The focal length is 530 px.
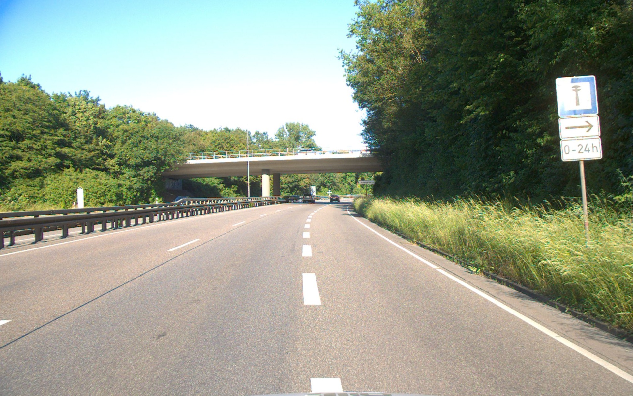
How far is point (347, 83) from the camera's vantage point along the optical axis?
45.7 m

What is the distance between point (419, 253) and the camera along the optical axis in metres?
14.3

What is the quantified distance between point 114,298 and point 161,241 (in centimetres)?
905

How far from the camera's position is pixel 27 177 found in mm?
63945

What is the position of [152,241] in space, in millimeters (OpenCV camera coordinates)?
(-5235, 1387, 16511)

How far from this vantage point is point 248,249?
14617 mm

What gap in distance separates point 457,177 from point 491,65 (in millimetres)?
8238

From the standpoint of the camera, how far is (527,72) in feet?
57.3

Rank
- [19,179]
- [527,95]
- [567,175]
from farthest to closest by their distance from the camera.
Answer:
1. [19,179]
2. [527,95]
3. [567,175]

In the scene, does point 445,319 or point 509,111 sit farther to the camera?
point 509,111

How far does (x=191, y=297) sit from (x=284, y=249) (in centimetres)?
684

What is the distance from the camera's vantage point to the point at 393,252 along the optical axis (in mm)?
14247

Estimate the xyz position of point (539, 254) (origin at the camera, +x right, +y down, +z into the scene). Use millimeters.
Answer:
(3092, 810, 7565)

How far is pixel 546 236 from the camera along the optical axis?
775 cm

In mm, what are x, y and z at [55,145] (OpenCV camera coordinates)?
(-34154, -6049, 68209)

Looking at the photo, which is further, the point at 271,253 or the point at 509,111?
the point at 509,111

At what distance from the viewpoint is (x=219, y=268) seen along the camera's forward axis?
10.9 metres

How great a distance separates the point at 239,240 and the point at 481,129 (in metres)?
10.6

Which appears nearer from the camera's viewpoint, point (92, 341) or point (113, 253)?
point (92, 341)

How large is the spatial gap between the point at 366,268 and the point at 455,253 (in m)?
3.47

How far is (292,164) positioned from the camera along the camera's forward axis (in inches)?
3116

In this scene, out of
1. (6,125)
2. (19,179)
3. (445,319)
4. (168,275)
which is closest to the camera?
(445,319)

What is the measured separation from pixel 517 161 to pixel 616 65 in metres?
6.33
